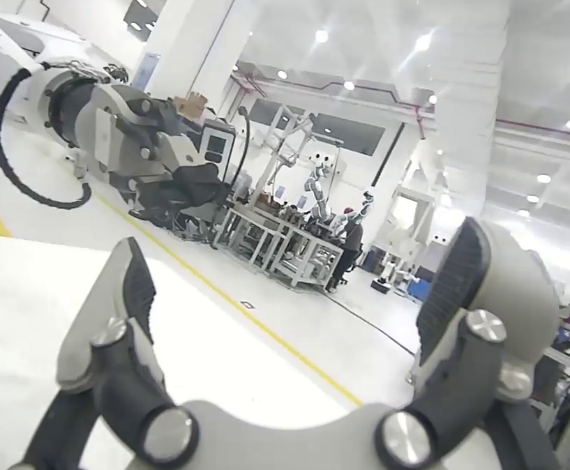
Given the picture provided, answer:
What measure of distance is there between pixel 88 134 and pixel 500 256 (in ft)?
0.886

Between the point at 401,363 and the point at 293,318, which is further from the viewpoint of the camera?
the point at 401,363

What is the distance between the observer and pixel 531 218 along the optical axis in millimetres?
6377

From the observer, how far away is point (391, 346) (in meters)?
4.031

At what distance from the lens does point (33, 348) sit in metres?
0.384

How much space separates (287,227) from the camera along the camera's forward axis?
455.7cm

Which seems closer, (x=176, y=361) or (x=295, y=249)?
(x=176, y=361)

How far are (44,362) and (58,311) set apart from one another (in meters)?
0.118

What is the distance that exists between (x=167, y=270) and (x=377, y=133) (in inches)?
277.37

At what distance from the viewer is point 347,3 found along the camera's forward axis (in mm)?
4780

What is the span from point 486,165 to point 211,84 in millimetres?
5635

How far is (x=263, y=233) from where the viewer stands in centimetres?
440.2

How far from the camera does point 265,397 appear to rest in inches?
20.30

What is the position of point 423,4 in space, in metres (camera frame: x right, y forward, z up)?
(1.851, 3.940, 3.091)

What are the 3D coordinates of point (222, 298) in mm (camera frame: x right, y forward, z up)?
(-564, 2856, -560)

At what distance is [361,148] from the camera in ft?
22.966

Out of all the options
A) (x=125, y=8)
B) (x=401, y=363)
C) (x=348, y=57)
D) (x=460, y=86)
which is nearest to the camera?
(x=401, y=363)

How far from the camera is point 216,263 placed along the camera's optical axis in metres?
3.798

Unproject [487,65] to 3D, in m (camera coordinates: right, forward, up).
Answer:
(2.883, 4.232, 2.426)

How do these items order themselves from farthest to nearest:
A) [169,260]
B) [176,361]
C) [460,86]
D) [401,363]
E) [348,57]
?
[348,57] > [460,86] > [401,363] > [169,260] > [176,361]

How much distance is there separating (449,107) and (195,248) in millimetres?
4942

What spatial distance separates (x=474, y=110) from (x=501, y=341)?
6318 mm

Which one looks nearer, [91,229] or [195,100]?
[91,229]
